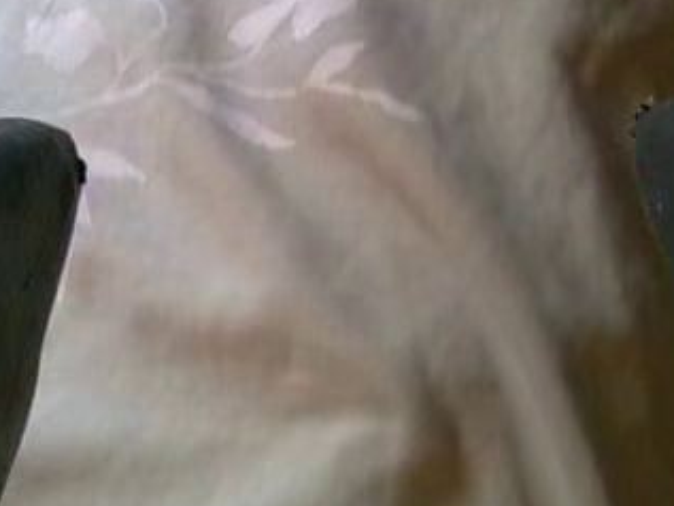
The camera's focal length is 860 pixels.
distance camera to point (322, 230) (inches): 8
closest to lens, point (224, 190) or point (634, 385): point (634, 385)
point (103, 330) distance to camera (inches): 8
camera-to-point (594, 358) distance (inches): 7
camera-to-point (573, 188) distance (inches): 7
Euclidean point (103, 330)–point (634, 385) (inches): 5
